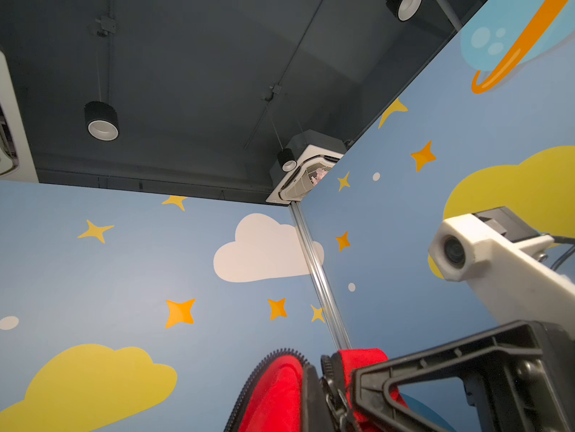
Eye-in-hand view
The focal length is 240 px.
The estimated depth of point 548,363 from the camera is 8.2 cm.
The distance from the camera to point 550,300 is 10.6 cm.
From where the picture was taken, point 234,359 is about 52.2 cm away.
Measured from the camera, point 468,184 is 47.6 cm away.
